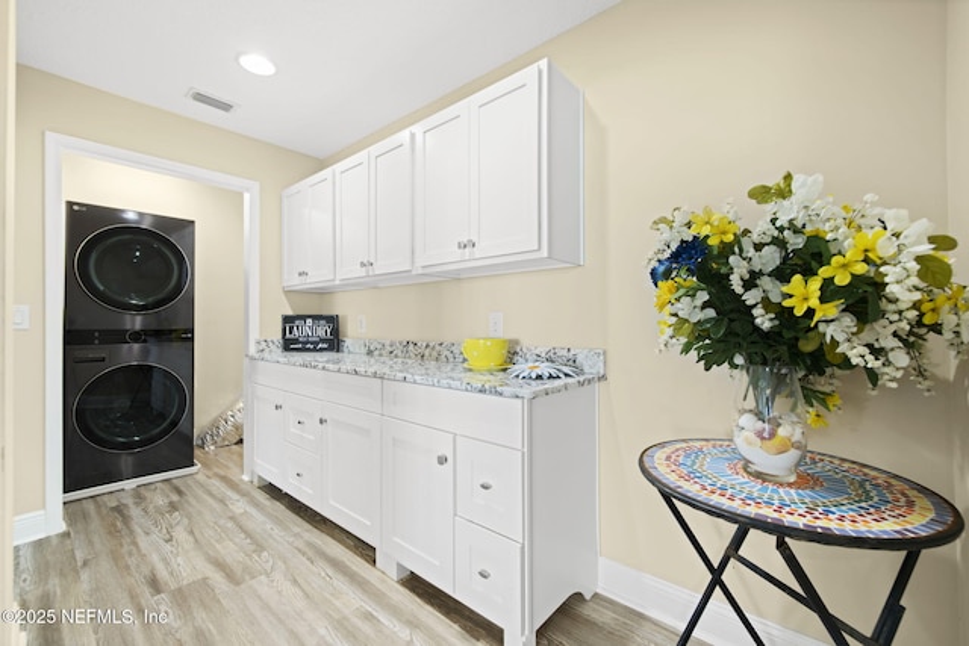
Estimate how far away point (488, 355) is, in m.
1.95
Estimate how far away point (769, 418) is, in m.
1.02
